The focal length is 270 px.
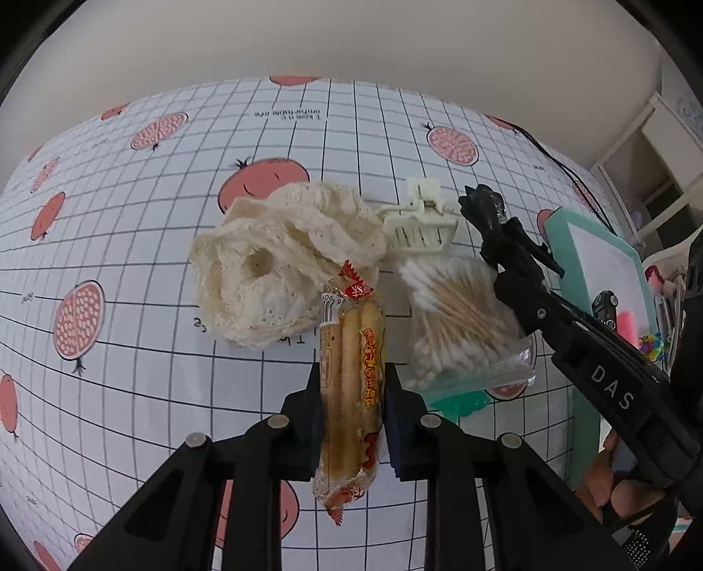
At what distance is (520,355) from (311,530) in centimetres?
15.7

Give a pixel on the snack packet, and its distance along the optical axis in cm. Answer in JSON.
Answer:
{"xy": [352, 386], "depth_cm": 9.5}

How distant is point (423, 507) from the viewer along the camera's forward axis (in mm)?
125

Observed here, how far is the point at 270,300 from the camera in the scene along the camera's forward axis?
126 mm

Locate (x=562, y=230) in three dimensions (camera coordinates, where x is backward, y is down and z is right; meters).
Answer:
(-0.191, -0.068, 0.200)

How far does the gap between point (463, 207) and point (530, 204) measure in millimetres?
142

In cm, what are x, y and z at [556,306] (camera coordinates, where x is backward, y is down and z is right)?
(-10.2, 0.2, 9.8)

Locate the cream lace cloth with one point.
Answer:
(273, 268)

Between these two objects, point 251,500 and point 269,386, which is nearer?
point 251,500

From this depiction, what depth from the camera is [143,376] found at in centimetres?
12.6

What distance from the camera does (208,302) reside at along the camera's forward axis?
13.5 cm

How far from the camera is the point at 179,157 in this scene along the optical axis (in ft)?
0.600

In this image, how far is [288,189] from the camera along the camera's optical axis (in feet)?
0.485

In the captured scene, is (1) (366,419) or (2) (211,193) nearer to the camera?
(1) (366,419)

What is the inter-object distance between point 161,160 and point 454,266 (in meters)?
0.264

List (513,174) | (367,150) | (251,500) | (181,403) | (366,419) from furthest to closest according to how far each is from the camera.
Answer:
1. (513,174)
2. (367,150)
3. (181,403)
4. (366,419)
5. (251,500)

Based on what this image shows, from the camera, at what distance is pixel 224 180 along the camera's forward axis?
0.588 ft

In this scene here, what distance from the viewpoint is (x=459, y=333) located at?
129 millimetres

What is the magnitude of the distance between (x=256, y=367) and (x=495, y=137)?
367mm
